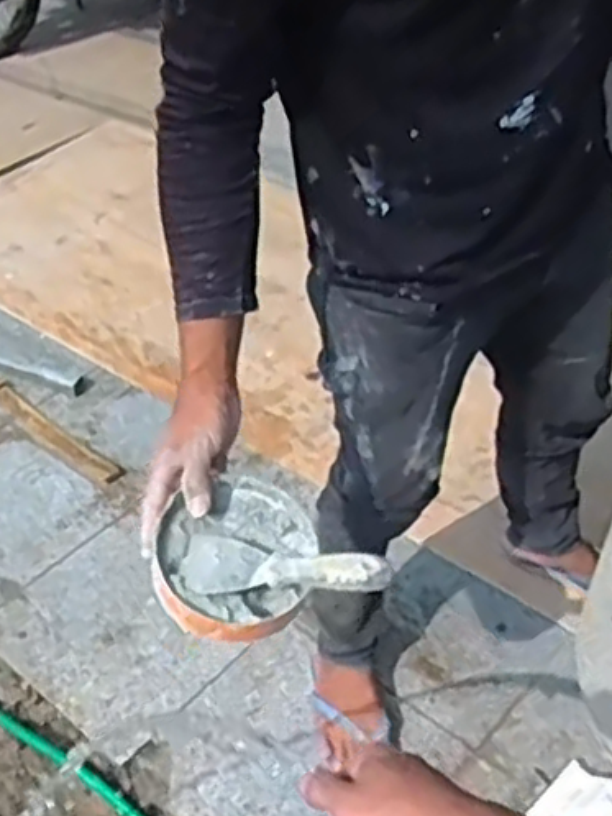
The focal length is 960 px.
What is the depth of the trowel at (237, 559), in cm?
85.0
